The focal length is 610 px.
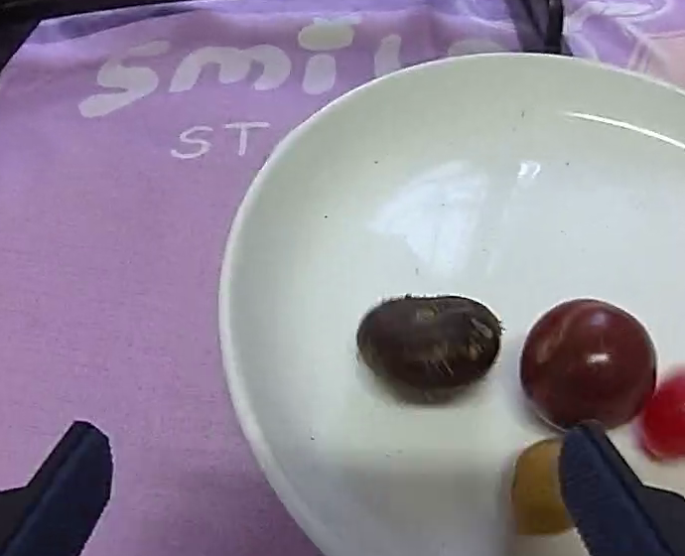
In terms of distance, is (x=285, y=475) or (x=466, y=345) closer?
(x=285, y=475)

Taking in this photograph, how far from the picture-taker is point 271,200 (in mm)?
213

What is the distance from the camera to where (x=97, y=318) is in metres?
0.216

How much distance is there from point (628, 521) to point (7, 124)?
33.9cm

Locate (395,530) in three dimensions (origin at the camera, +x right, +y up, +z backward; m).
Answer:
(0.015, -0.070, -0.158)

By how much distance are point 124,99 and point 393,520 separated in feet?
0.807

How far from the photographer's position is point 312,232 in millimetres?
221

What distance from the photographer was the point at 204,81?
0.982 ft

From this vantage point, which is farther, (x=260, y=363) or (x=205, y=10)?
(x=205, y=10)

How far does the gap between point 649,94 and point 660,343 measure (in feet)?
0.406

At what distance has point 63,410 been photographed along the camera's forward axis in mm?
194

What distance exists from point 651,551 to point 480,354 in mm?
101

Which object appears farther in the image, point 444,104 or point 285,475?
point 444,104

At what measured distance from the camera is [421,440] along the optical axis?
181 millimetres

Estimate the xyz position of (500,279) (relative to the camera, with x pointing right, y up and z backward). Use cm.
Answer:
(5.8, -0.1, -21.9)

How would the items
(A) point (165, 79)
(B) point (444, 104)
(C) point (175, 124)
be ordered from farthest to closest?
1. (A) point (165, 79)
2. (C) point (175, 124)
3. (B) point (444, 104)

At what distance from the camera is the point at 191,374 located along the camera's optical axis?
0.202 meters

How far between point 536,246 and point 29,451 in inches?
7.88

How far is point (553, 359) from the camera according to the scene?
0.521 feet

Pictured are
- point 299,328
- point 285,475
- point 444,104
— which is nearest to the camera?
point 285,475

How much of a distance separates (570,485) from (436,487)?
0.225 feet

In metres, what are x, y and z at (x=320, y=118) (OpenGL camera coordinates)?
(-0.009, 0.062, -0.234)

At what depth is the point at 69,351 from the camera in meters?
0.208
